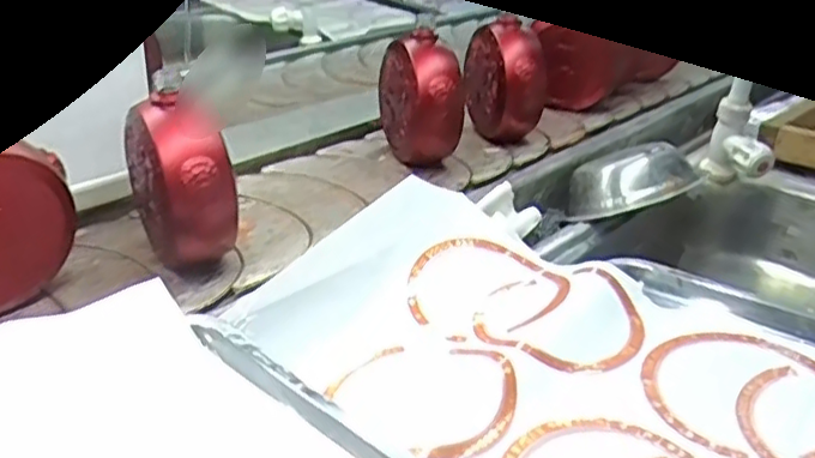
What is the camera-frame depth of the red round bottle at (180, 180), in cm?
62.2
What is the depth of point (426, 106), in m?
0.82
